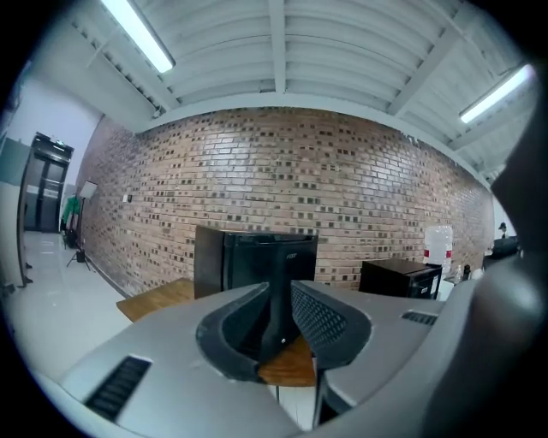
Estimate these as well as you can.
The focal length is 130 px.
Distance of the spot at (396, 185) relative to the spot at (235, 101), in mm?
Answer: 1939 mm
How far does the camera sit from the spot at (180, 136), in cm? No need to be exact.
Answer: 115 cm
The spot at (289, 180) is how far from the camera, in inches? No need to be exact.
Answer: 41 in
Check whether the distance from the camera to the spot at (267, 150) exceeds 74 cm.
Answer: Yep
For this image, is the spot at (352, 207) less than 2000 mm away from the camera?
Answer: Yep
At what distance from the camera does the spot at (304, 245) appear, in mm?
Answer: 473 mm
